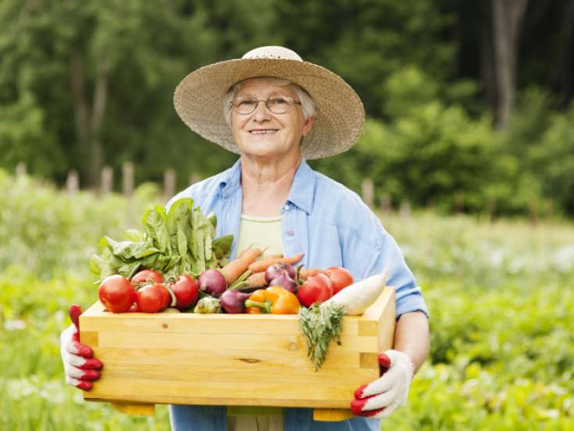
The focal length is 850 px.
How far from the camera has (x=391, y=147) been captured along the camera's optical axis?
2376cm

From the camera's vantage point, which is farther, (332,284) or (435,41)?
(435,41)

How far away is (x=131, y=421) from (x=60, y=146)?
2183 centimetres

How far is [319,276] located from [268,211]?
534mm

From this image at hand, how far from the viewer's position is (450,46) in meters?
29.2

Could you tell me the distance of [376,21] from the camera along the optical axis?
94.6 ft

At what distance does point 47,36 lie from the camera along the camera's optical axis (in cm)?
2292

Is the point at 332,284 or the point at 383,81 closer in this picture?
the point at 332,284

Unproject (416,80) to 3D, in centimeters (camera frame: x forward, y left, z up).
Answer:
(2563, -390, 405)

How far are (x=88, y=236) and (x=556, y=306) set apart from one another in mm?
5035

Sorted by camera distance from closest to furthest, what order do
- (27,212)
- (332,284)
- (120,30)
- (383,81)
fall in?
(332,284) → (27,212) → (120,30) → (383,81)

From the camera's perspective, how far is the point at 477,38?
3341cm

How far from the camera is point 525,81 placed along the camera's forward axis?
104ft

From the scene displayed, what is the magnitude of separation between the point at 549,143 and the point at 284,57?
22.9 metres

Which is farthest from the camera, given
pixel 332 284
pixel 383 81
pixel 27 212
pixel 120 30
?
pixel 383 81

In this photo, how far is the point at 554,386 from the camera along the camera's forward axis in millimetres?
4688

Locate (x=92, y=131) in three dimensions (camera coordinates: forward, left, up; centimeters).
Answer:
(2483, 569, 246)

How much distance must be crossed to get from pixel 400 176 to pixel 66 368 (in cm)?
2179

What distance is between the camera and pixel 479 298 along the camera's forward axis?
7.89 meters

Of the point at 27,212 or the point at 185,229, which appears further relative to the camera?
the point at 27,212

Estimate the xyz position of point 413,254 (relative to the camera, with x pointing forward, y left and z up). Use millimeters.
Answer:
(10498, -1560, -477)

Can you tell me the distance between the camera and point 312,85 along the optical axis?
283 centimetres

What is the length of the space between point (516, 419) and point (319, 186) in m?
1.97
